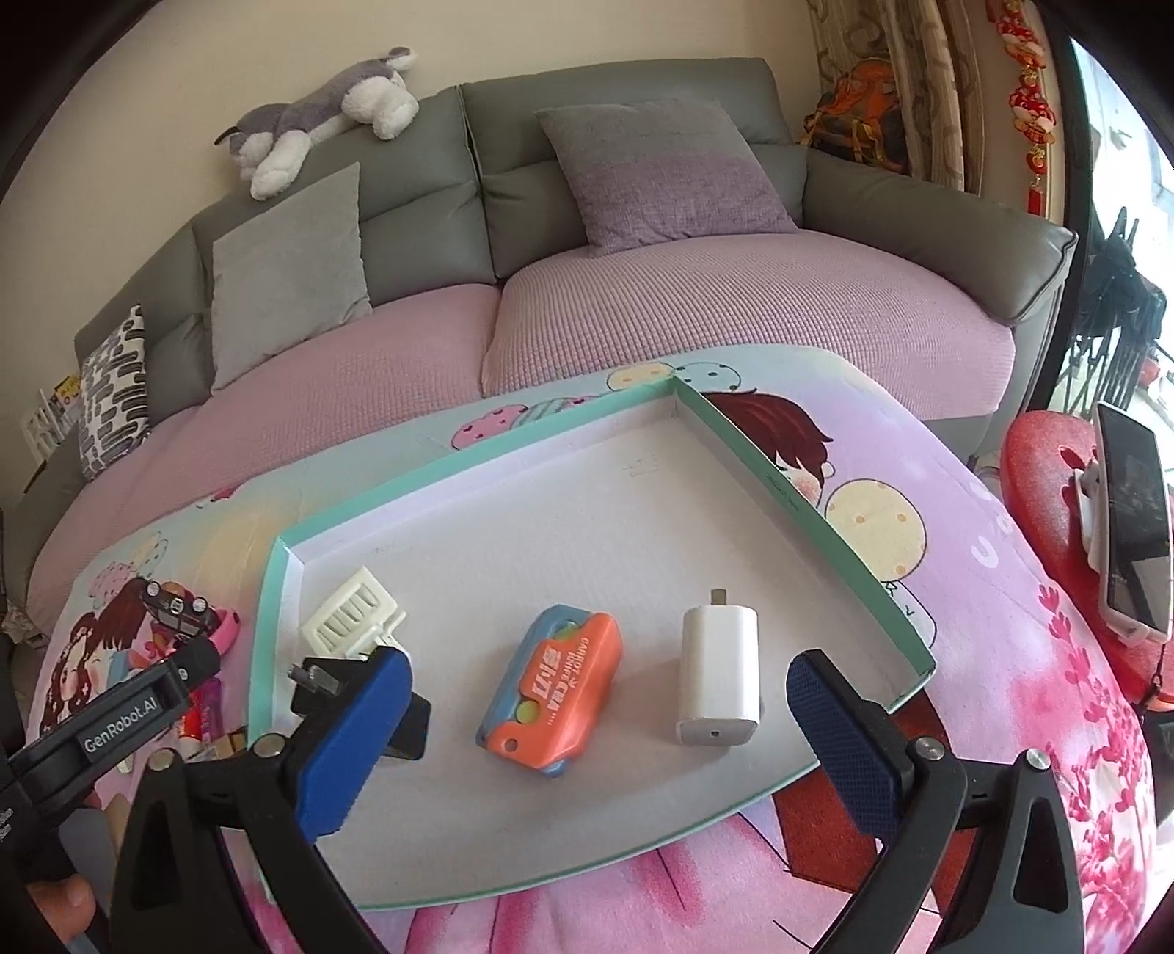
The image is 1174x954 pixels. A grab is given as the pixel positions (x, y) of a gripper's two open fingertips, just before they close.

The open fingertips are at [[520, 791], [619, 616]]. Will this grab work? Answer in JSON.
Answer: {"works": true}

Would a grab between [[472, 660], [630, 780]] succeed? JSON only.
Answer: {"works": true}

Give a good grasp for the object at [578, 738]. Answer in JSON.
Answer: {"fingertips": [[493, 671], [628, 718]]}

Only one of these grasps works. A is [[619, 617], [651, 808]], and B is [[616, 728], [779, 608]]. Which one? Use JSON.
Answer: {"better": "B", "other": "slips"}

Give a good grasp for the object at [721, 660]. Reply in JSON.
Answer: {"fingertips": [[652, 688], [779, 688]]}

